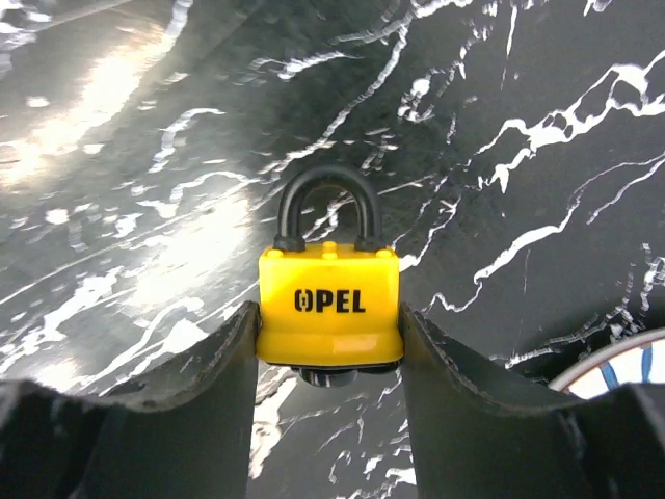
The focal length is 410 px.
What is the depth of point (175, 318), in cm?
20.3
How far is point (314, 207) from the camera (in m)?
0.191
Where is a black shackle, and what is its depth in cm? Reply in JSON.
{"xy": [338, 176], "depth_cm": 12.7}
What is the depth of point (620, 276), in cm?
21.6
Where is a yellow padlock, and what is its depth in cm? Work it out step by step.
Location: (328, 293)
Edge pixels: (329, 165), (329, 385)
Span in pixels = 385 - 165 = 220 px
True span: about 7.2 cm
Distance = focal length * true span / span in pixels = 410 * 7.2 / 220 = 13.4 cm
